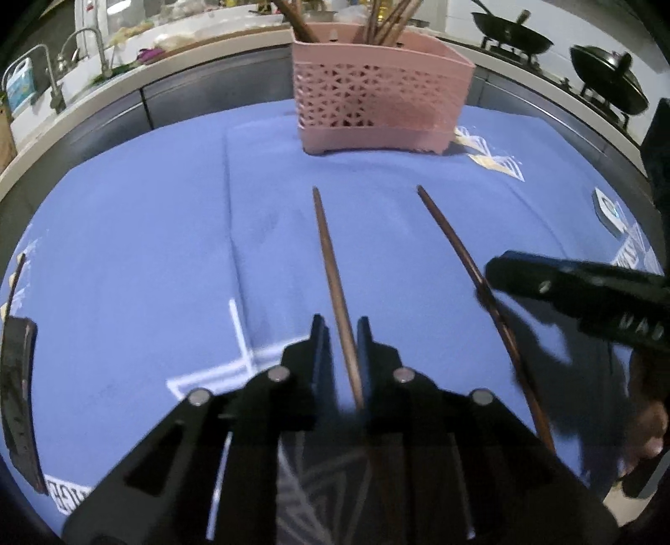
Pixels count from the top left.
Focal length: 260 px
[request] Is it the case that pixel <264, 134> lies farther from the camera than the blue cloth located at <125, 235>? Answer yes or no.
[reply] yes
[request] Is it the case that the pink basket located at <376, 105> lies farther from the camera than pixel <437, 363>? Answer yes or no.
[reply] yes
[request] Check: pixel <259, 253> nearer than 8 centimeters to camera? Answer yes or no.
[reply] no
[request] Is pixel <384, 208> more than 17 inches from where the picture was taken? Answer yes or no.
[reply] no
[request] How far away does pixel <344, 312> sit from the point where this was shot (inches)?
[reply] 5.3 inches
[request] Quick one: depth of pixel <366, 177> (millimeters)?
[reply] 203 millimeters
